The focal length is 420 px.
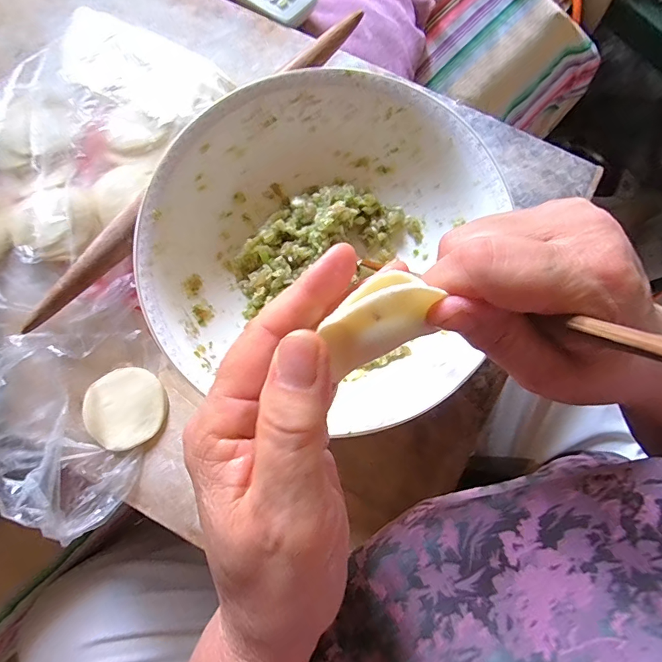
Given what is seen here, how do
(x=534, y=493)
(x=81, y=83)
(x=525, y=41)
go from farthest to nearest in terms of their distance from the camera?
(x=525, y=41), (x=81, y=83), (x=534, y=493)

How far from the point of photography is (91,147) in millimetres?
305

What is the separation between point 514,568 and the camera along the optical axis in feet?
0.579

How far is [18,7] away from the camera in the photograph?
366mm

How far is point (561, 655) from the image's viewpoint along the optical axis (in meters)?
0.165

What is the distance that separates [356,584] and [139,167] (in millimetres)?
313

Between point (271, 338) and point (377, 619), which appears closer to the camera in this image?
point (271, 338)

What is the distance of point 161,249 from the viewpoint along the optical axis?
0.253m

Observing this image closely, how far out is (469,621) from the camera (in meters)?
0.176

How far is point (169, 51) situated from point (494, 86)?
322 millimetres

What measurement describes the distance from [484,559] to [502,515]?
2.0cm

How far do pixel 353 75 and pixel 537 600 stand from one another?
29.9cm

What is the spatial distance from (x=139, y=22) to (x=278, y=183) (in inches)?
8.15

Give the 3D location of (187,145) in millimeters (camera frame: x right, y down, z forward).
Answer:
(-90, -116, 261)

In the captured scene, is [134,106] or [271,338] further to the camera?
[134,106]

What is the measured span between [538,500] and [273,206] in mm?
249

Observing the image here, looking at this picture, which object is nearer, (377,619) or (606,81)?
(377,619)

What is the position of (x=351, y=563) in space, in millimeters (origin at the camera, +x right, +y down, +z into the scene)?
(10, 115, 207)

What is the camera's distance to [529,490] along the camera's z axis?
0.606 ft

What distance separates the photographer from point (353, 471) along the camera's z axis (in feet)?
0.930

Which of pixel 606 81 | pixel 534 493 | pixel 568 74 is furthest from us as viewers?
pixel 606 81

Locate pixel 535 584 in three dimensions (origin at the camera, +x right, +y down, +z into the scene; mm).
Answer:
(86, 107, 175)

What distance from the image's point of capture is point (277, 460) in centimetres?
11.8
